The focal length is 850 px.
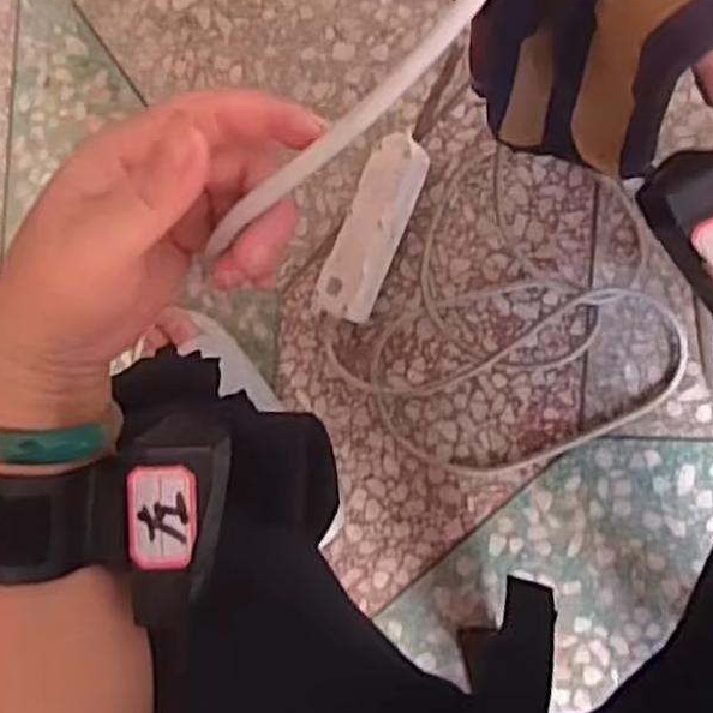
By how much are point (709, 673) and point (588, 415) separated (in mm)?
343

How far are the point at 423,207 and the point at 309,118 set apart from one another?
51.3cm

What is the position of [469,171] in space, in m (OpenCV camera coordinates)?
(0.104, -0.171, 0.757)

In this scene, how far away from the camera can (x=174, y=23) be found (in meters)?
0.80

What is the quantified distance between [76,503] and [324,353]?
1.592 feet

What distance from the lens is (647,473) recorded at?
74.8 cm

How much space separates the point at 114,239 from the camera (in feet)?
0.83

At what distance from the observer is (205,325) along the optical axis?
788 millimetres

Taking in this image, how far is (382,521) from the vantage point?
2.602 feet

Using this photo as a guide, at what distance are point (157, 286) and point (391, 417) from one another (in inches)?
19.00

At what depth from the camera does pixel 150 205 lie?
0.25 m

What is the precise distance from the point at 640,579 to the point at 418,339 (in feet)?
0.91

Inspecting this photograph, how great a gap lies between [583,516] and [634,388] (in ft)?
0.39

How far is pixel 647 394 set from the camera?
74.2cm

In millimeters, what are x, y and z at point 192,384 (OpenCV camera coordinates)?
(-132, 19, 704)

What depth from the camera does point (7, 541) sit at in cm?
30.0

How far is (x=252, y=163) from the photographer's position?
284 millimetres

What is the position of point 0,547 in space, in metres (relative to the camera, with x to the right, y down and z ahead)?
(-0.119, 0.062, 0.300)
